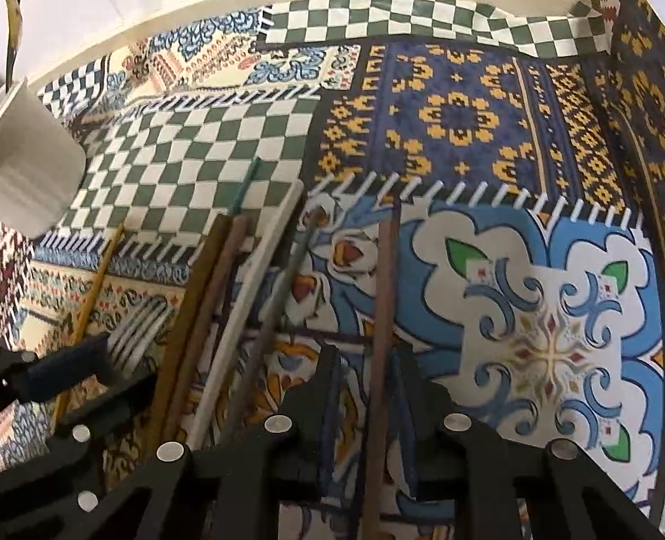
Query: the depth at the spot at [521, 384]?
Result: That's 110 millimeters.
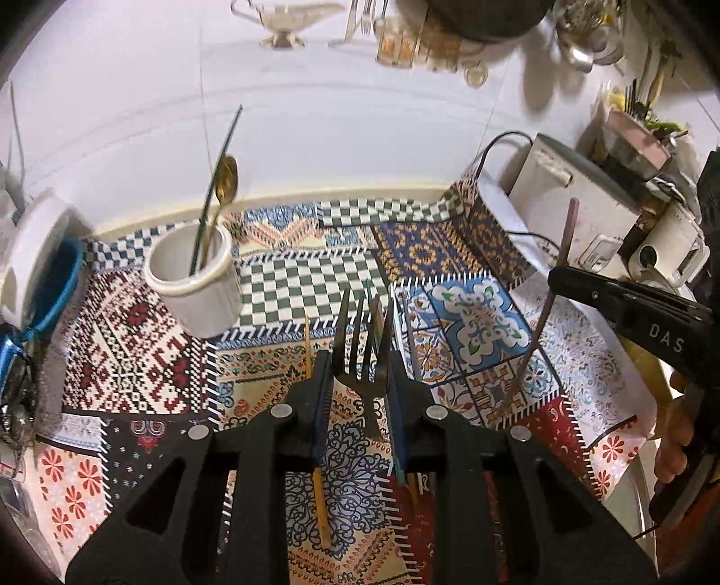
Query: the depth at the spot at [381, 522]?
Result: That's 174 millimeters.
